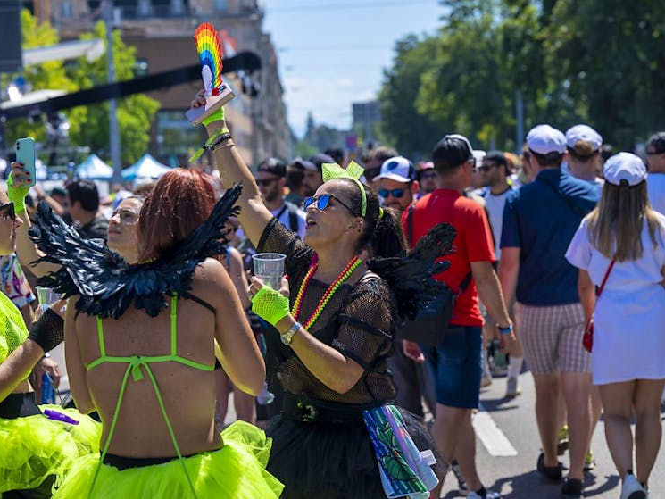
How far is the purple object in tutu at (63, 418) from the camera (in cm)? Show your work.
Edges: (43, 412), (79, 421)
Real span: about 14.5 cm
Apparent span = sqrt((79 - 43)^2 + (421 - 412)^2) = 37 px
Focal length: about 1060 px
Depth = focal length * real span / apparent span = 1060 * 14.5 / 37 = 415.4 cm
